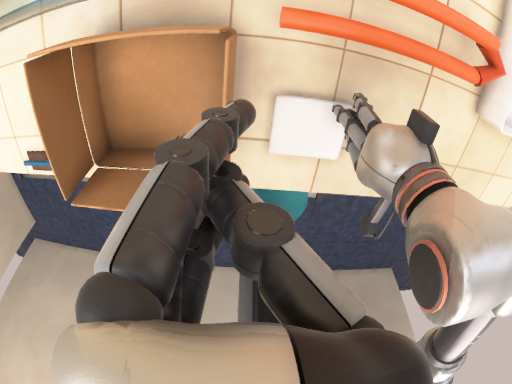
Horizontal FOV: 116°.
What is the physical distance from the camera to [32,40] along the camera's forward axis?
25.4 cm

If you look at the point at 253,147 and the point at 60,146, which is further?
the point at 253,147

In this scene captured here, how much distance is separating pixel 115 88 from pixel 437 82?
0.521 metres

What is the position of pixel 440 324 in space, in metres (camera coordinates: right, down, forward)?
(0.120, 0.086, 0.118)

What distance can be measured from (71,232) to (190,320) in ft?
7.994

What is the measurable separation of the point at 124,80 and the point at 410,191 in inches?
15.42

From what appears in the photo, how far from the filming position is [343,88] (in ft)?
1.117

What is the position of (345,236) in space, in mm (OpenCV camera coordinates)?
(685, 340, 1837)

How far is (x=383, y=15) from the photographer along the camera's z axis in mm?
264

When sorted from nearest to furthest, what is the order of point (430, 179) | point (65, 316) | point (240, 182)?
point (240, 182) → point (430, 179) → point (65, 316)

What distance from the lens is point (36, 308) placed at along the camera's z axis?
1410mm

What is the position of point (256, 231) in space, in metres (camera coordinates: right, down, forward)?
(0.000, 0.013, 0.081)

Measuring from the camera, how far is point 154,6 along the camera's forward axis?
260 mm

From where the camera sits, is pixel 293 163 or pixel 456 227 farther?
pixel 293 163

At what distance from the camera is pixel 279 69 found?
0.326 m

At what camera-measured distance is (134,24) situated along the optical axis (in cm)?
27.3

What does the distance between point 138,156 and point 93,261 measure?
6.910 ft

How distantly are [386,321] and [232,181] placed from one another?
2232 mm

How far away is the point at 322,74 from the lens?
1.077 ft

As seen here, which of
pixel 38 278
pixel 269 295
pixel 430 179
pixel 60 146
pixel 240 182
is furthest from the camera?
pixel 38 278

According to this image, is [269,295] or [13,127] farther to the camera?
[13,127]

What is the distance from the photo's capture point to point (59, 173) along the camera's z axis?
26.1 centimetres

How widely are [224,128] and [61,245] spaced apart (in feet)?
8.970
